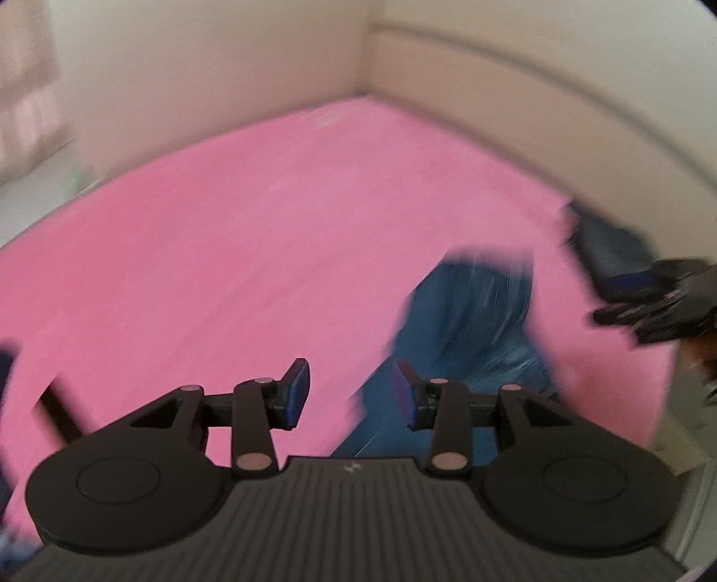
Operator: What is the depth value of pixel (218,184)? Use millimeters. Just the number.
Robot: 766
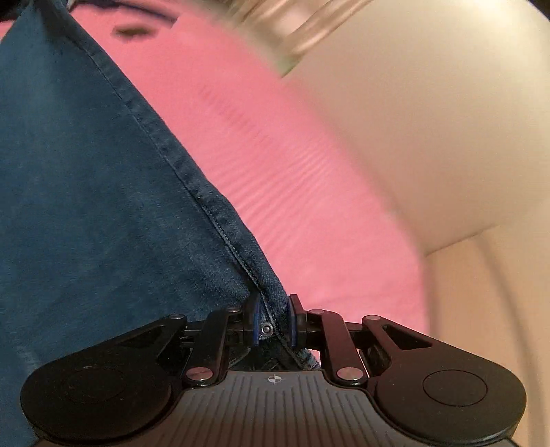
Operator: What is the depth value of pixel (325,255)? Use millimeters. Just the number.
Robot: 463
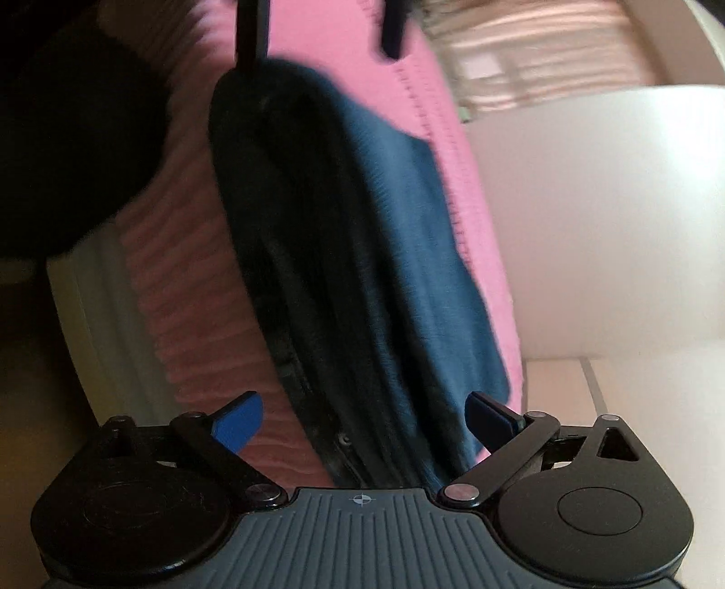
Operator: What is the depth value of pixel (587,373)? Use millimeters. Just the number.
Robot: 1228
